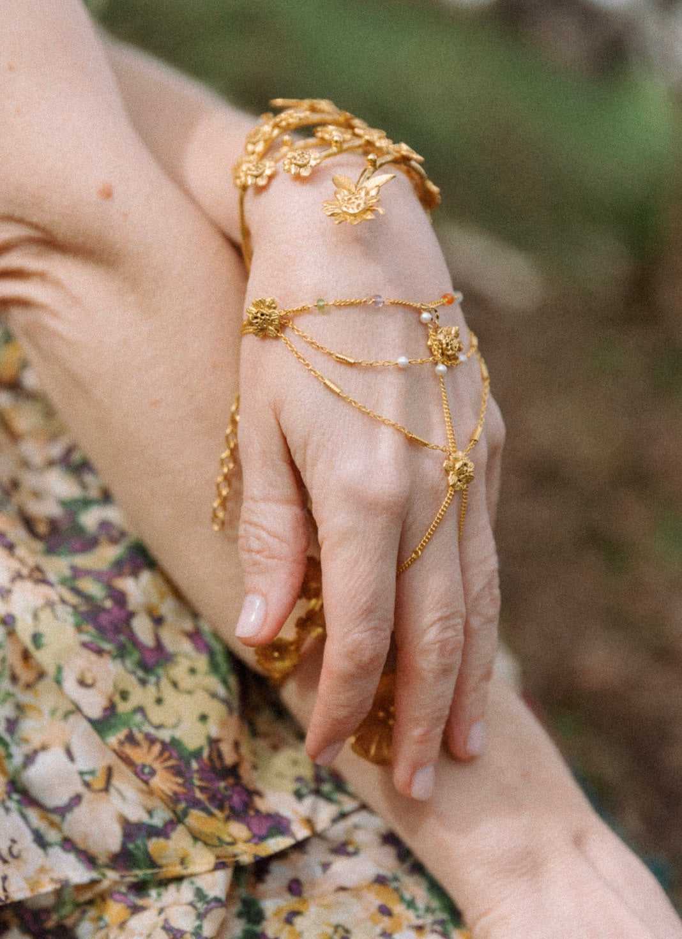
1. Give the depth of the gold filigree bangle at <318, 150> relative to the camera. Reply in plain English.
Seen from the camera, the gold filigree bangle at <318, 150> lies at a depth of 0.396 m.
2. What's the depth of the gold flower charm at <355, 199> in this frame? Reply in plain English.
The range from the camera to the gold flower charm at <355, 199> is 0.372 m.
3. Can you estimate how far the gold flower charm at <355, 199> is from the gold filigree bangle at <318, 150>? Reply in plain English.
As the crow flies, the gold filigree bangle at <318, 150> to the gold flower charm at <355, 199> is 0.034 m.
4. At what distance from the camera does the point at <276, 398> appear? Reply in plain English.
The z-distance from the camera to the point at <276, 398> is 0.368 m.
